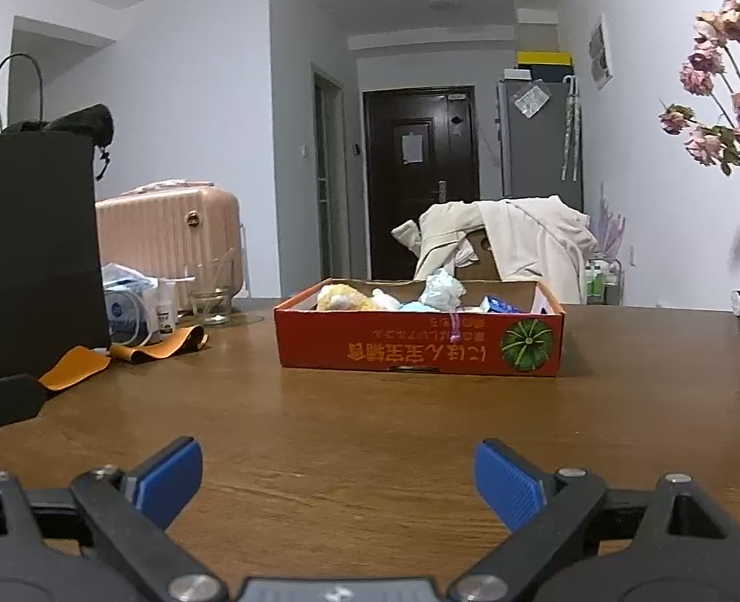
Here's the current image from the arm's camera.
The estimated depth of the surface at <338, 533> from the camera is 26.8 cm.
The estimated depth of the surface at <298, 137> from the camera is 342.5 cm.
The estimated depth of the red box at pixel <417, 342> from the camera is 52.8 cm.
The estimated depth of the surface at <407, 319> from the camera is 52.4 cm.
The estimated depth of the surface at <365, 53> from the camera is 469.9 cm.
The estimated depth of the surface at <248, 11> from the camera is 282.6 cm.
